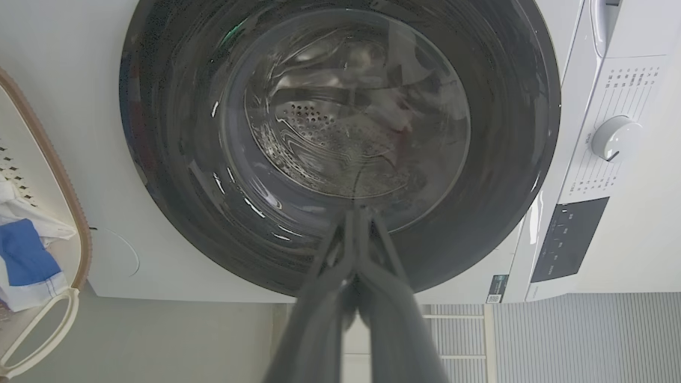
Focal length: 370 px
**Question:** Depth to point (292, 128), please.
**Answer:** ~49.9 cm

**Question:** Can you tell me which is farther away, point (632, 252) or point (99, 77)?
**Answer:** Point (632, 252)

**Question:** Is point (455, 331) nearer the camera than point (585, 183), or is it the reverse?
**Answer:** Point (585, 183)

